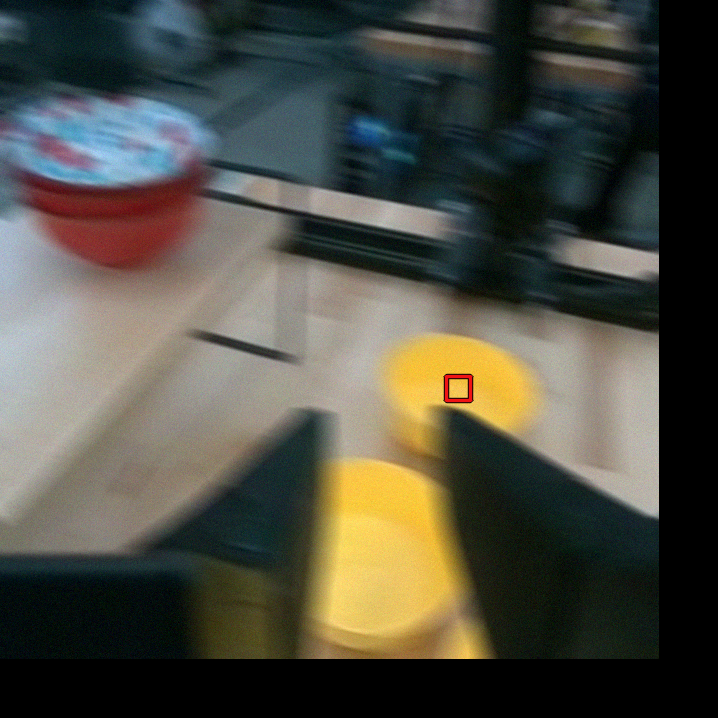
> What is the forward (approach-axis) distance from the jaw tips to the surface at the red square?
approximately 37.7 centimetres
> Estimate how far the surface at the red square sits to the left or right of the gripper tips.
right by 9.8 centimetres
